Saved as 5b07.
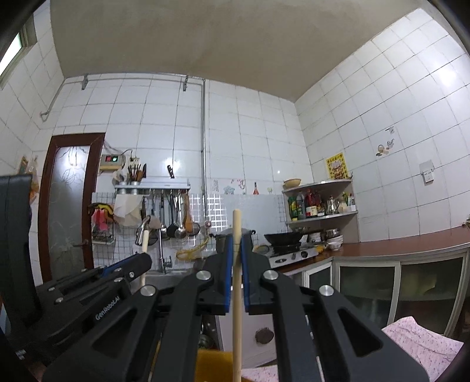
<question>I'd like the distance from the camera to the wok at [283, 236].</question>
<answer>1.26 meters</answer>
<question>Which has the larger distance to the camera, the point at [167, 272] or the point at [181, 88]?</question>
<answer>The point at [181, 88]</answer>
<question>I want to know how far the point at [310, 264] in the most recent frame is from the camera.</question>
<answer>1.07 meters</answer>
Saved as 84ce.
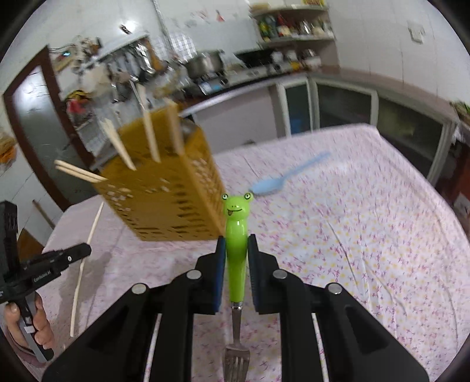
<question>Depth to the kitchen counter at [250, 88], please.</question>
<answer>0.93 meters</answer>
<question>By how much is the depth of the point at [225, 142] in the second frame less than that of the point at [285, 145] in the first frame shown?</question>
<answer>0.93 meters</answer>
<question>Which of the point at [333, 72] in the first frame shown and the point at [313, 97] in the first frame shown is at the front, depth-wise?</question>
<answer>The point at [333, 72] in the first frame shown</answer>
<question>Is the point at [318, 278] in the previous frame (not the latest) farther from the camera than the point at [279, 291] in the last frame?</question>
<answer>Yes</answer>
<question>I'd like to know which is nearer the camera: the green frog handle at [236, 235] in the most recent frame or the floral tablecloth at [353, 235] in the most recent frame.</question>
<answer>The green frog handle</answer>
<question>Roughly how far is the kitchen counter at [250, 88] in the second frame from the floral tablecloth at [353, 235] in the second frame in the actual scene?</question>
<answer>1.00 meters</answer>
